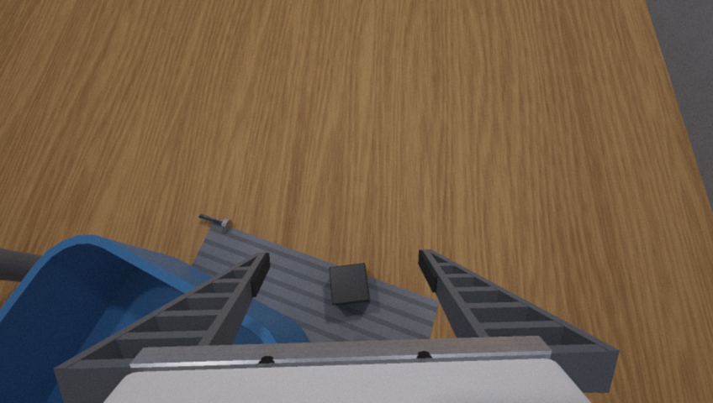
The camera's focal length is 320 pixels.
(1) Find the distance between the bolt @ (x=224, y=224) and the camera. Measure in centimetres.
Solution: 27.3 centimeters
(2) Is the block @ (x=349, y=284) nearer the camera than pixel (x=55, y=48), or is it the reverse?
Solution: the block @ (x=349, y=284)
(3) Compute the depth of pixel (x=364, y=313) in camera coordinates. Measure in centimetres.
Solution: 25.0 centimeters
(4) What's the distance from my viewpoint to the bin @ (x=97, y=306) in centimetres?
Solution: 25.3 centimeters
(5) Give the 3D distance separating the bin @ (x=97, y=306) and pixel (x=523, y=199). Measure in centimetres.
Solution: 35.5 centimeters
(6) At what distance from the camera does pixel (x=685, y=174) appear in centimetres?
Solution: 27.1 centimeters
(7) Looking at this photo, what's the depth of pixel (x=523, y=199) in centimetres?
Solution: 27.4 centimeters
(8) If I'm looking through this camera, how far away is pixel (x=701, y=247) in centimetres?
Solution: 25.1 centimeters
